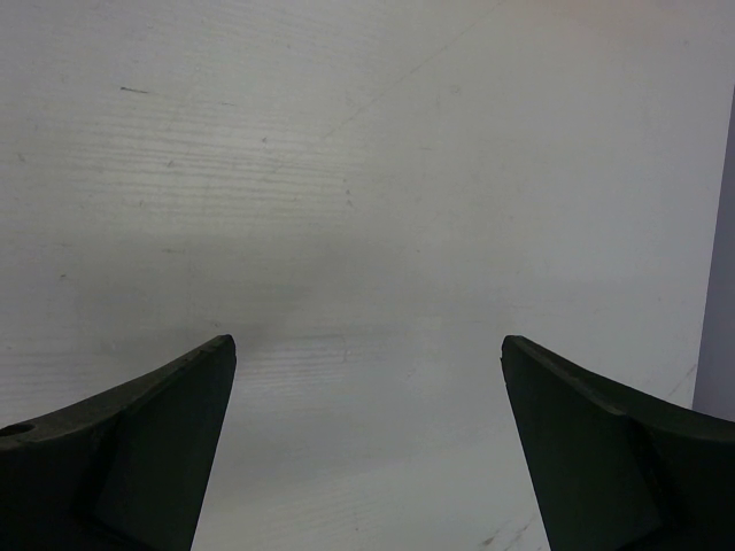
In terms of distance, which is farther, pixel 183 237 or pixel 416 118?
pixel 416 118

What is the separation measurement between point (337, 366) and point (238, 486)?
0.229 ft

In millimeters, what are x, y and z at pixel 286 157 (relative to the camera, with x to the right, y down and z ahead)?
(-39, -54, 195)

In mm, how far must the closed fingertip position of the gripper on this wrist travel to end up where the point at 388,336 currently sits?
79

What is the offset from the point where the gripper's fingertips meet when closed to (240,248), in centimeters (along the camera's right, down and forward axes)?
(-5.6, -3.2, 4.2)

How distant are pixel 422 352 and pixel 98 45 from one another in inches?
7.51

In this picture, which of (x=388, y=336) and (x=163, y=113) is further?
(x=388, y=336)

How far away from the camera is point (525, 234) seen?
0.258 m

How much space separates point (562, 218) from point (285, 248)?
16.7cm

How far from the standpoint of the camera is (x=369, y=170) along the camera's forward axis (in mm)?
212

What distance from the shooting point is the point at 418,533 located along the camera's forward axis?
0.252 meters

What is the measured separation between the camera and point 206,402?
0.122 metres

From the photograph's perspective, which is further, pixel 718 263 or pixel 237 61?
pixel 718 263

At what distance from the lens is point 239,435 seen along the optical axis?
202 mm

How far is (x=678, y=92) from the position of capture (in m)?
0.300

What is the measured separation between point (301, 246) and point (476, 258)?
9.7cm

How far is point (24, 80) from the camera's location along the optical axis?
0.154m

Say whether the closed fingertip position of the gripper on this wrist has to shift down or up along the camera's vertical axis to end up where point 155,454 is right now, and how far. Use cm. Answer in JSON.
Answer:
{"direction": "down", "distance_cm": 1.8}

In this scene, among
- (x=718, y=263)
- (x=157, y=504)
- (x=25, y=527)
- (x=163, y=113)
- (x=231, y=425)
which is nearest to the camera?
(x=25, y=527)

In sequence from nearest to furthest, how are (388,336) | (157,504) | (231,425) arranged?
1. (157,504)
2. (231,425)
3. (388,336)

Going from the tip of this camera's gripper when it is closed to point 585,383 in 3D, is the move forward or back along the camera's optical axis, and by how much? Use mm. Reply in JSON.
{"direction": "back", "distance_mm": 50}

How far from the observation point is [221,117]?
0.182 meters

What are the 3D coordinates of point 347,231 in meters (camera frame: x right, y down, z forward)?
(-0.014, -0.024, 0.211)

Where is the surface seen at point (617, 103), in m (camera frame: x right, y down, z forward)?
(0.149, -0.111, 0.276)

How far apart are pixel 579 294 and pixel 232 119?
22.3 cm

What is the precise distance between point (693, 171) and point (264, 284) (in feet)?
1.011

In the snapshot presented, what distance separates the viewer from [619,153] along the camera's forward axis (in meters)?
0.282
